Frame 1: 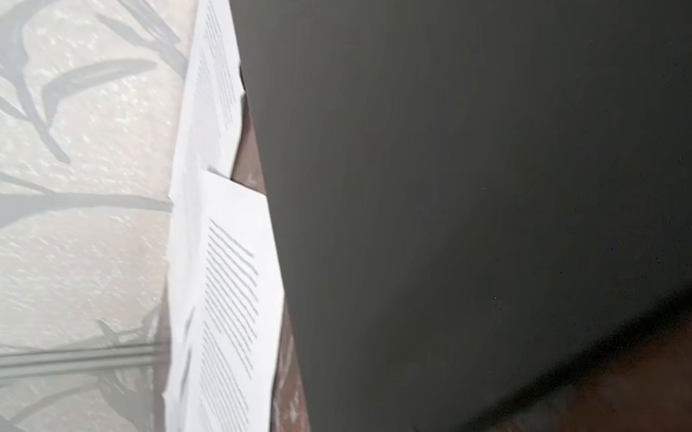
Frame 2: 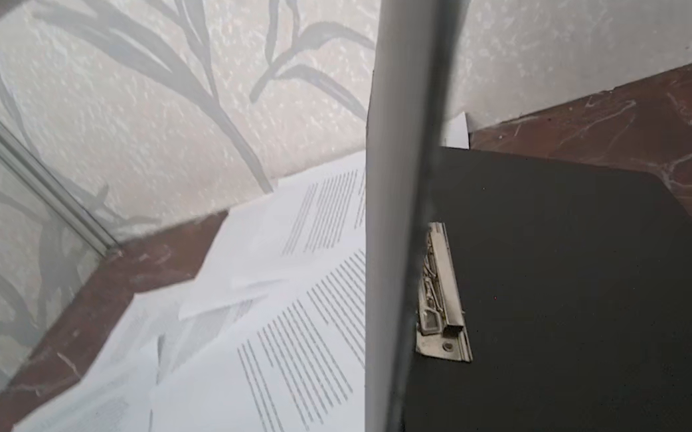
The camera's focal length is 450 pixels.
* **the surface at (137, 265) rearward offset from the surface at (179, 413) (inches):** 11.7
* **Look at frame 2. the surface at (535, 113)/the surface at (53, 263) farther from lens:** surface at (53, 263)
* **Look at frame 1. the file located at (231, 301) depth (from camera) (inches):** 12.1
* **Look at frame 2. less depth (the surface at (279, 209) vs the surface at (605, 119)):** surface at (605, 119)
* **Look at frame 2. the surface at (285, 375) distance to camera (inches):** 16.2
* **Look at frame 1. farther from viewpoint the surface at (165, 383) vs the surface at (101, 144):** surface at (165, 383)
